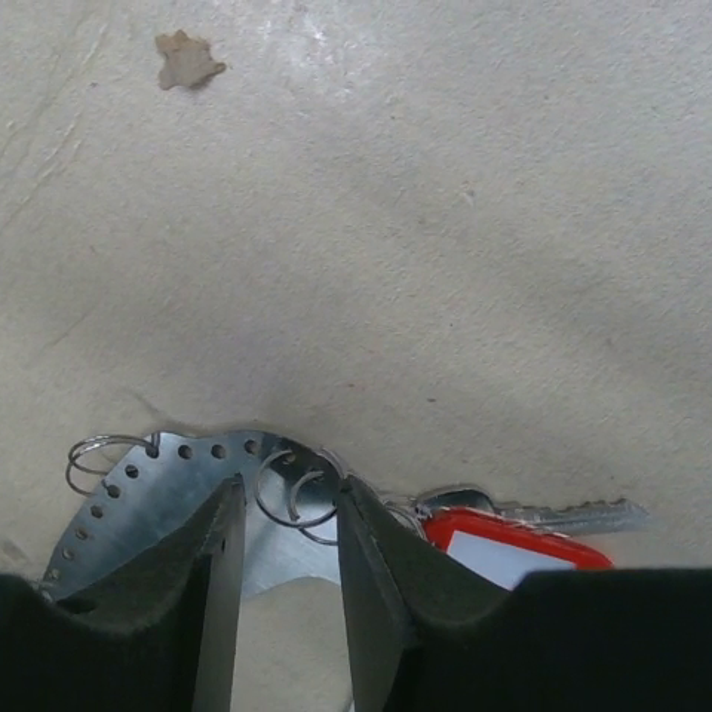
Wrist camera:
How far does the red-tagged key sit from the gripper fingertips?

Approx. 5.4 cm

